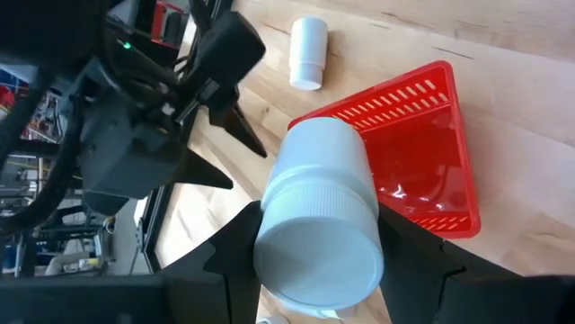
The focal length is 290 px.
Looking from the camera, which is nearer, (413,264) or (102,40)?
(413,264)

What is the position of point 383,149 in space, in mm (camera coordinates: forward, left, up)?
(272, -87, 14)

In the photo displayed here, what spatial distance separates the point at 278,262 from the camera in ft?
0.26

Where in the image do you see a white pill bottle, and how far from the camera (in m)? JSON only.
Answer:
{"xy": [320, 211], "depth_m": 0.073}

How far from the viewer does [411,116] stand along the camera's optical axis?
0.829ft

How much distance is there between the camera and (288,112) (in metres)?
0.38

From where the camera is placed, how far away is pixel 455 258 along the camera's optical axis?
0.07 metres

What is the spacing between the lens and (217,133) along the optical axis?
1.652 feet

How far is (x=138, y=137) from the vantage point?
0.491ft

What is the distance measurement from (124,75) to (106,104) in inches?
0.77

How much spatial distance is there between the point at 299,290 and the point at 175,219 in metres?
0.58

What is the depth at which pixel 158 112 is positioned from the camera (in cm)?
16.5

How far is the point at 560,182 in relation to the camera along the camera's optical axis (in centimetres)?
18.2

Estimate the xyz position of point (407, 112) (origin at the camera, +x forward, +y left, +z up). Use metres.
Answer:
(0.250, -0.101, 0.045)

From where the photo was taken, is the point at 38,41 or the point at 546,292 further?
the point at 38,41

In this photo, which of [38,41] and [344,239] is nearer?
[344,239]

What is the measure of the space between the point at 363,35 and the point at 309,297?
0.938 feet

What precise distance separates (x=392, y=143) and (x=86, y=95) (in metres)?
0.24
